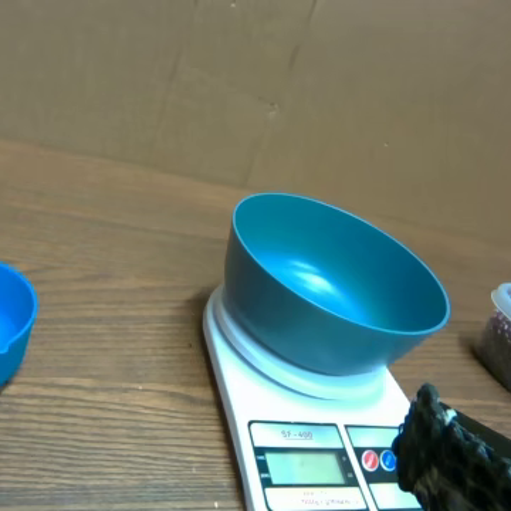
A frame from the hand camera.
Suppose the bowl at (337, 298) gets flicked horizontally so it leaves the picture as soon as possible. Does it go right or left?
right

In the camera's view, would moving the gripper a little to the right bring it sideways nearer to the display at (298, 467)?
yes

